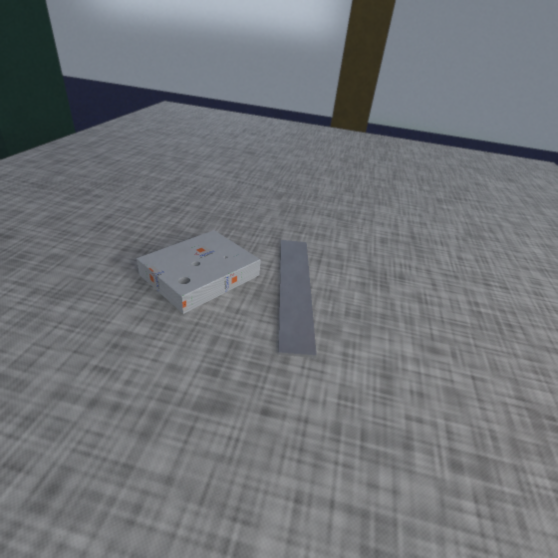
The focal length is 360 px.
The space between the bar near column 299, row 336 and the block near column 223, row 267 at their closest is 22 millimeters.
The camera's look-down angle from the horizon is 36 degrees.
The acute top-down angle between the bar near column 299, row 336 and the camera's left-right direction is 89 degrees.
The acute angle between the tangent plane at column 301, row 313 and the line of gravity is 90 degrees.
